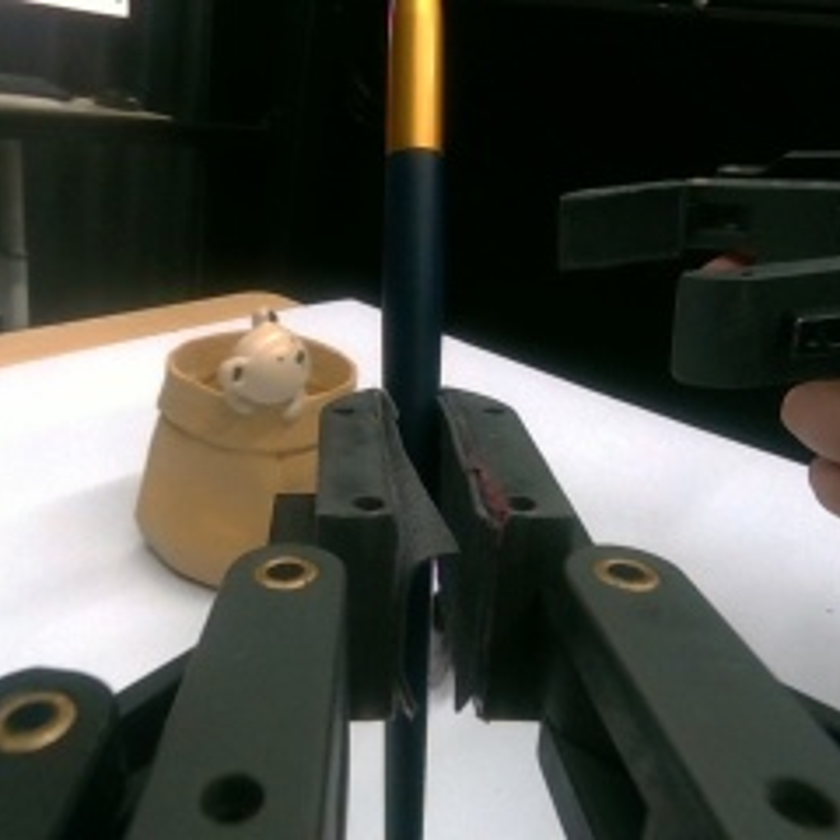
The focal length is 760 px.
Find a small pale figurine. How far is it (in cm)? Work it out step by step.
Pixel: (267, 369)
Edges: (246, 412), (293, 338)
Apparent size = √((293 - 246)² + (412 - 338)²) = 88 px
Actual size ≈ 2.9 cm
Distance from the camera = focal length · actual size / apparent size = 760 · 2.9 / 88 = 25.0 cm
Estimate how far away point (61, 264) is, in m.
1.990
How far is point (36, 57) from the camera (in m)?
1.826
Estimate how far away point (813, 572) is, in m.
0.366
